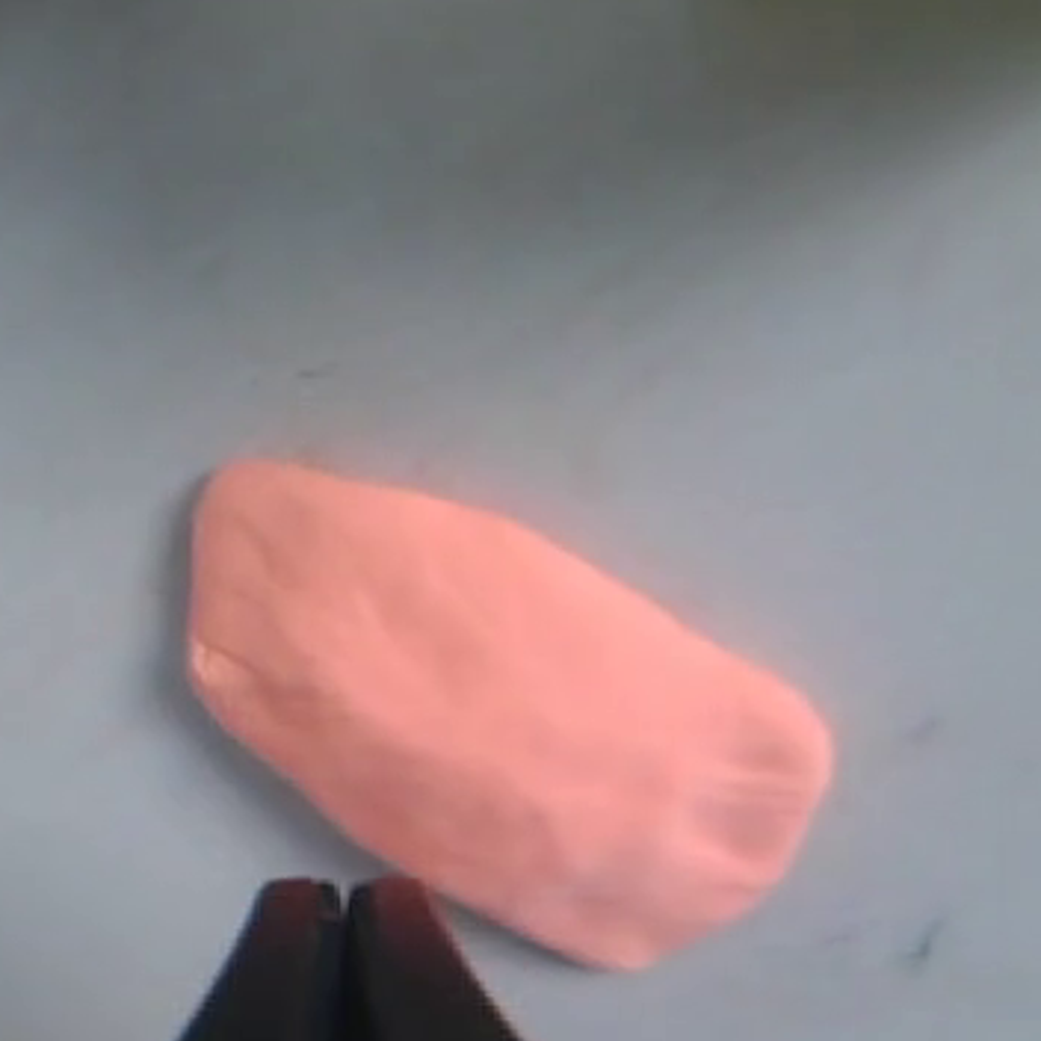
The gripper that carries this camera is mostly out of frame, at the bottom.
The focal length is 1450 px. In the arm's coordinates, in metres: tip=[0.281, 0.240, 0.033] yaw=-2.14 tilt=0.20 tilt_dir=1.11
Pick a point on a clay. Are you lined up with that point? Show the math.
Clay: at (495, 714)
Spot straight below the gripper: (411, 770)
Error right in the picture: about 0.008 m
Error up in the picture: about 0.008 m
Picture right, in the arm's axes = (cos(yaw), sin(yaw)) = (cos(-2.14), sin(-2.14)) = (-0.539, -0.842)
Picture up, in the arm's axes = (-sin(yaw), cos(yaw)) = (0.842, -0.539)
Move = error right * picture right + error up * picture up = 0.008 * (-0.539, -0.842) + 0.008 * (0.842, -0.539) = (0.002, -0.011) m
New position = tip + move = (0.281, 0.240) + (0.002, -0.011) = (0.283, 0.229) m
Distance to move = sqrt(0.002^2 + (-0.011)^2) = 0.011 m
Lined up (within 0.02 m)? 0.011 < 0.02, so yes
